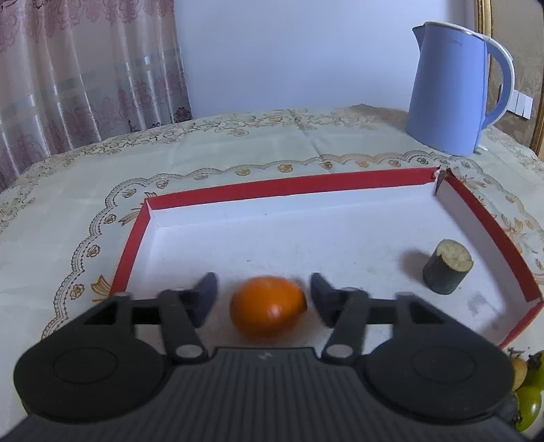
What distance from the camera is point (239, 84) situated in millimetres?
1007

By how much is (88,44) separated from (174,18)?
1.556 ft

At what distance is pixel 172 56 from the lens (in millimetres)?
948

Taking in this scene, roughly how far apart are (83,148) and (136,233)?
44.2 cm

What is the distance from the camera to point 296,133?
406 millimetres

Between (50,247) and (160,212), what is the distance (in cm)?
16.2

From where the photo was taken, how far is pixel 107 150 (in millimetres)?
412

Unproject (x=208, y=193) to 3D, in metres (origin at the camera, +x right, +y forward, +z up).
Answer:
(-0.057, 0.225, 0.025)

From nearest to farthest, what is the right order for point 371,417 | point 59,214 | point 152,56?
point 371,417, point 59,214, point 152,56

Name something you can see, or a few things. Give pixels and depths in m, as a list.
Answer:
- orange mandarin [268, 307]: 0.126 m
- red tray [289, 183]: 0.231 m

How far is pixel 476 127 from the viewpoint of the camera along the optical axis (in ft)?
1.07

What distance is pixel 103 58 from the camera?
2.028 feet

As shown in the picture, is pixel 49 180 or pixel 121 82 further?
pixel 121 82

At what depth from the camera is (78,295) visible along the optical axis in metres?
0.17

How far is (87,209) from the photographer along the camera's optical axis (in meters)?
0.27

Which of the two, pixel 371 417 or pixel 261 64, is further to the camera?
pixel 261 64

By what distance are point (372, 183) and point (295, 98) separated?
897 mm

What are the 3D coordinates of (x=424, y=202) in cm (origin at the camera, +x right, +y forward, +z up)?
(16.7, 24.5, 1.9)
